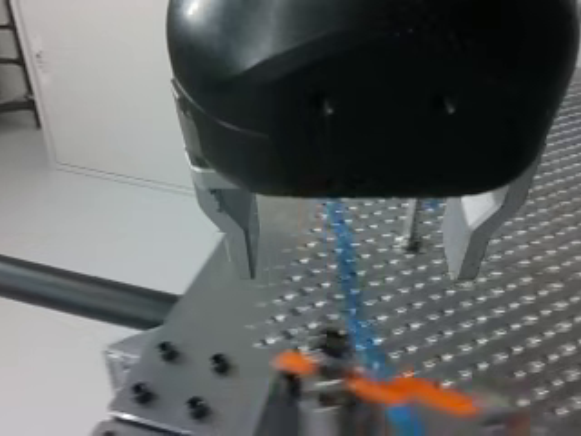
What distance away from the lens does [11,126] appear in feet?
6.674

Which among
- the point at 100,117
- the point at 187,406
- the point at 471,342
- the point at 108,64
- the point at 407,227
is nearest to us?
the point at 187,406

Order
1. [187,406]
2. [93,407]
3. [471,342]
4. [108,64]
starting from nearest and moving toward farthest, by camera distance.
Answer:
[187,406] < [471,342] < [93,407] < [108,64]

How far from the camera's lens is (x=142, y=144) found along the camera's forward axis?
1.650 metres

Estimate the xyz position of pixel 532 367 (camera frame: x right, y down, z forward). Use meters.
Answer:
(0.140, 0.086, 0.312)

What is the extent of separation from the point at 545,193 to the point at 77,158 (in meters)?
1.563

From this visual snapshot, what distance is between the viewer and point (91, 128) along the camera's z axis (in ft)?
5.491

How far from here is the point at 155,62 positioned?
1493mm

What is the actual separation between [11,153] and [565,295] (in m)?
1.894

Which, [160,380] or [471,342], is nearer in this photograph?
[160,380]

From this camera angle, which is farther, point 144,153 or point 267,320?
point 144,153

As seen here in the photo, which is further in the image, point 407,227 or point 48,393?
point 48,393

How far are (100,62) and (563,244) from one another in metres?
1.412

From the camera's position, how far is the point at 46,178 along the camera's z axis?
1.758 meters

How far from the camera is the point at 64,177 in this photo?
1768 mm

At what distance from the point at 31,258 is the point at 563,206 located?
4.377 ft

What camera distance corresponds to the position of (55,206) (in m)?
1.634

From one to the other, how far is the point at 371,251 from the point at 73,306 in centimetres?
21.6

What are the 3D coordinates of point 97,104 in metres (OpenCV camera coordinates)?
(-0.554, -0.325, 1.621)

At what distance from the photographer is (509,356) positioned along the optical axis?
0.316 m

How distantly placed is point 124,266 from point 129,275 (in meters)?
0.038

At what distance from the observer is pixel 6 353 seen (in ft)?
3.952

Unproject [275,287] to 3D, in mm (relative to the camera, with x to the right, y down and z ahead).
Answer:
(-10, 46, 359)
